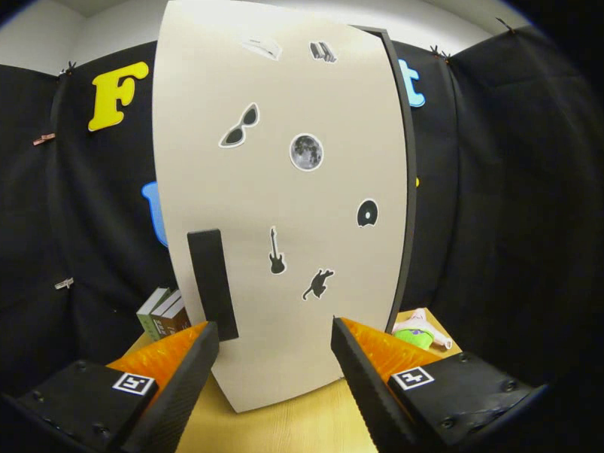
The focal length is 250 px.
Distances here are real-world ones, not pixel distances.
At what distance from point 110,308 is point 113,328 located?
0.396ft

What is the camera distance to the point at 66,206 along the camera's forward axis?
1.968 ft

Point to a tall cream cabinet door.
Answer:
(281, 196)

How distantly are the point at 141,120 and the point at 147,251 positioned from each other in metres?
0.55

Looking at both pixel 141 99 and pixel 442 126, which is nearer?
pixel 141 99

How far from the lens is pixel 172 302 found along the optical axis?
558mm

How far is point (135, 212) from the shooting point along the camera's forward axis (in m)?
0.73

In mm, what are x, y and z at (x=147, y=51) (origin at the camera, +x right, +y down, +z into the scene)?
(-547, -757, 547)

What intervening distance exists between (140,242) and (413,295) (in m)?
1.32

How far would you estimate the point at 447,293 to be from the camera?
3.759ft

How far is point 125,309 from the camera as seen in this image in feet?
2.58

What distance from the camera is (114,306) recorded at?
76.7 centimetres

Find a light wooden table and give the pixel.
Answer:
(281, 436)

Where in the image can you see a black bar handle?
(213, 285)

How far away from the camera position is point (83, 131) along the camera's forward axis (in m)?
0.57

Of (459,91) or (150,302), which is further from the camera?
(459,91)

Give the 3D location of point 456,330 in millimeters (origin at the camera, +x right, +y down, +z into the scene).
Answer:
(878, 658, 1055)

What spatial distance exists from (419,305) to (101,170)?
1.68 meters

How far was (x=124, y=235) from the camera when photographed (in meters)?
0.72
